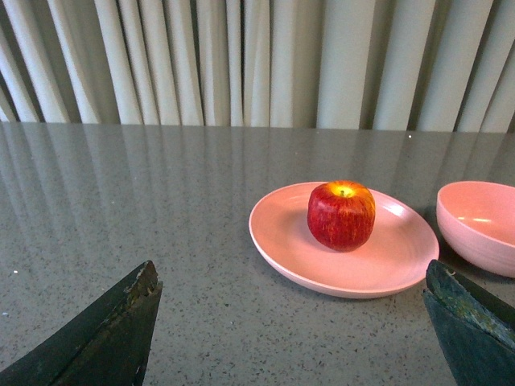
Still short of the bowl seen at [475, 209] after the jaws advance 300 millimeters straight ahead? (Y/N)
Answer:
N
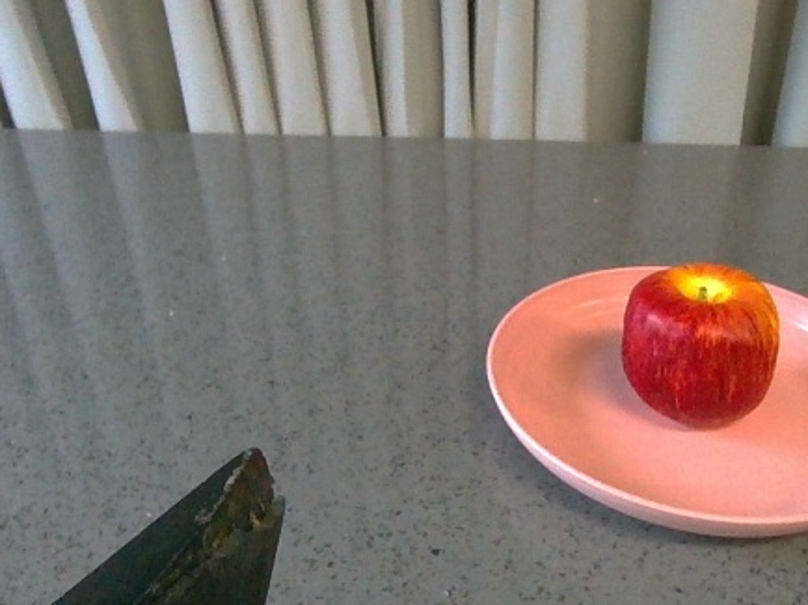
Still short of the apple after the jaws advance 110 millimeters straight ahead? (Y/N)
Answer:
Y
